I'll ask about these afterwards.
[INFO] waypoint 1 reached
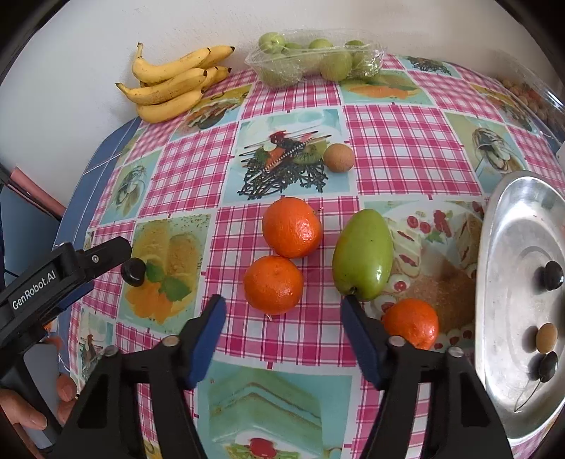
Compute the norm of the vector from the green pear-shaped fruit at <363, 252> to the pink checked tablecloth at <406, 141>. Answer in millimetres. 138
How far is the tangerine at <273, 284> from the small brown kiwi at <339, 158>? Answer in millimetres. 109
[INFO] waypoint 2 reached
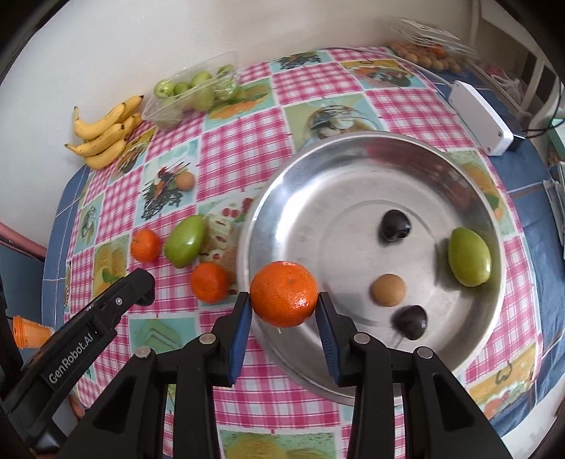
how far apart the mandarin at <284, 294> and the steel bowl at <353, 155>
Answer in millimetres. 156
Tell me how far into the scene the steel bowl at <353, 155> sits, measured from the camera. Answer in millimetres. 191
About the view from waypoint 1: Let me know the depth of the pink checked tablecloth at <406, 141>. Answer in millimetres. 166
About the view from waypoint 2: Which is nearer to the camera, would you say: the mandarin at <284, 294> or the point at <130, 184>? mandarin at <284, 294>
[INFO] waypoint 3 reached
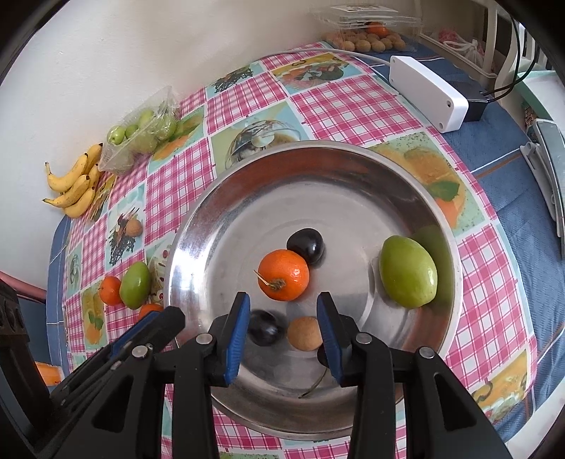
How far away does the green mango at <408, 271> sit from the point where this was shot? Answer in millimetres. 118
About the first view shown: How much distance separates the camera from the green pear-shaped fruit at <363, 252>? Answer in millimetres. 112
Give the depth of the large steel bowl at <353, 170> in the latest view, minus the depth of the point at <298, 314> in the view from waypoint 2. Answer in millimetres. 60
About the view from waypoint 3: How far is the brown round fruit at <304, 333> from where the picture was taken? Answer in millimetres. 139
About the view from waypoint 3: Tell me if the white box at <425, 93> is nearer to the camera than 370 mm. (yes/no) Yes.
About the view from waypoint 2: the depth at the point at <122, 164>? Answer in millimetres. 336
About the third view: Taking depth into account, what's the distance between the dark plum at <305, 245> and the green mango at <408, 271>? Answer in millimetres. 74
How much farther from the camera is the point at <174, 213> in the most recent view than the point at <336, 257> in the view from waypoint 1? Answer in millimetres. 125
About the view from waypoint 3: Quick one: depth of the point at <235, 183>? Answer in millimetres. 191
